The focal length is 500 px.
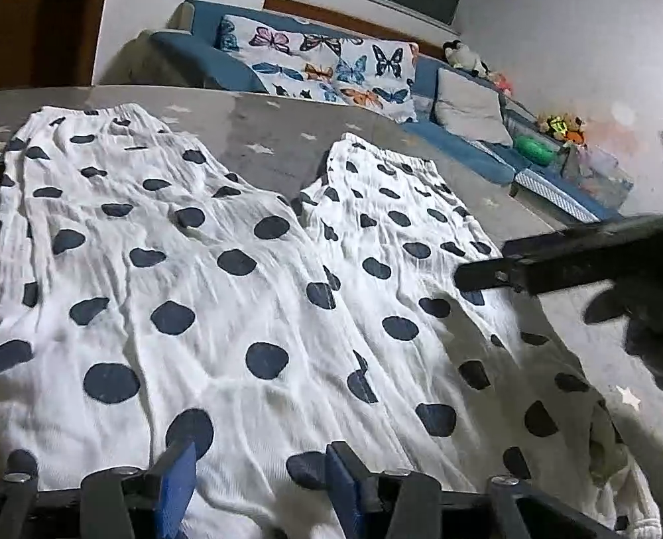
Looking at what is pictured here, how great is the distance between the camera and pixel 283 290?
25.2 centimetres

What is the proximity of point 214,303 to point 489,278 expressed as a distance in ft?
0.531

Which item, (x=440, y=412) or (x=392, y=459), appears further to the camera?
(x=440, y=412)

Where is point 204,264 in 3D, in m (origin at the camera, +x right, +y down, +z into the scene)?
(-0.066, -0.003, 0.251)

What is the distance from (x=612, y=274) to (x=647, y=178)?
306.1 centimetres

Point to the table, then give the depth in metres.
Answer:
(264, 158), 0.450 metres

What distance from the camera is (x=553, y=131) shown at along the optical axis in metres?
2.980

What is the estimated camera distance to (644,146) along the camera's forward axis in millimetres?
2588

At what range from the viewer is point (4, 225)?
243 mm

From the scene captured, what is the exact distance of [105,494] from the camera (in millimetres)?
81

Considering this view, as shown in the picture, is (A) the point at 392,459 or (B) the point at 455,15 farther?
(B) the point at 455,15

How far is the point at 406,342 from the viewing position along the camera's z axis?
25.9 centimetres

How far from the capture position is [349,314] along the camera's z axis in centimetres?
26.2

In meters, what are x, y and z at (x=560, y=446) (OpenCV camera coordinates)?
(0.116, 0.082, 0.215)

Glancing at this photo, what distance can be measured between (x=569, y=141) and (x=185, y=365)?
3.219 metres

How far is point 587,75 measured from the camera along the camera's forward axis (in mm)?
2836

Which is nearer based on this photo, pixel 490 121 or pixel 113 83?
pixel 113 83

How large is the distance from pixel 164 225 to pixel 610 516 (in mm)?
290
